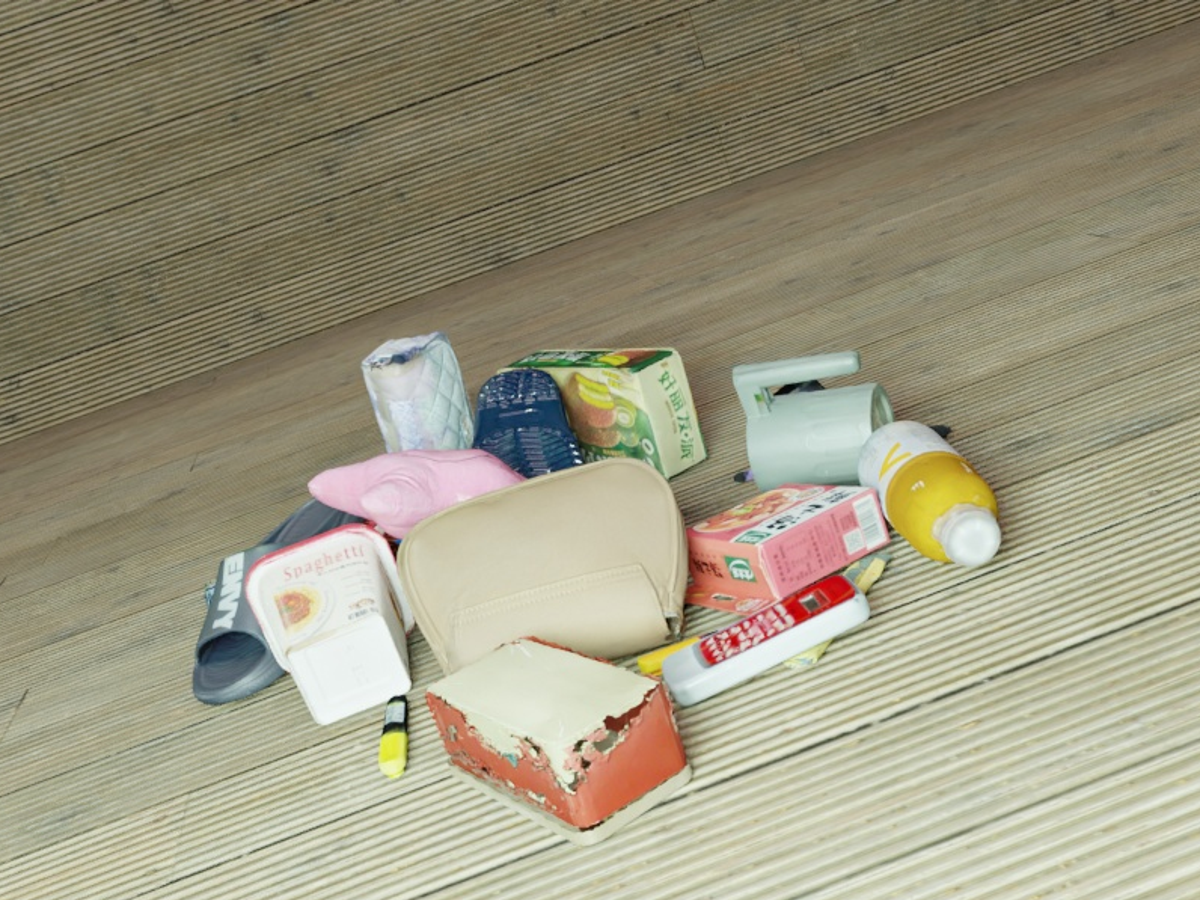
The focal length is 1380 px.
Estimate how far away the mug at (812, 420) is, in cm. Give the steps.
Edges: (745, 415), (893, 415)
Physical size ≈ 12.0 cm
Size in pixels = 893 - 745 = 148 px
Depth = focal length · physical size / size in pixels = 1380 · 12.0 / 148 = 111.9 cm
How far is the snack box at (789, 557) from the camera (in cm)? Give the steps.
Edges: (686, 591), (880, 501)
Physical size ≈ 15.3 cm
Size in pixels = √((880 - 686)² + (591 - 501)²) = 214 px
Depth = focal length · physical size / size in pixels = 1380 · 15.3 / 214 = 98.7 cm
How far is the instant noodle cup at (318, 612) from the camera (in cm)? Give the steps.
Edges: (307, 539), (372, 708)
Physical size ≈ 13.8 cm
Size in pixels = √((372 - 307)² + (708 - 539)²) = 181 px
Depth = focal length · physical size / size in pixels = 1380 · 13.8 / 181 = 105.2 cm
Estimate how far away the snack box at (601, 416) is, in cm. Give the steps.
Edges: (499, 371), (685, 368)
Physical size ≈ 18.4 cm
Size in pixels = √((685 - 499)² + (371 - 368)²) = 186 px
Depth = focal length · physical size / size in pixels = 1380 · 18.4 / 186 = 136.5 cm
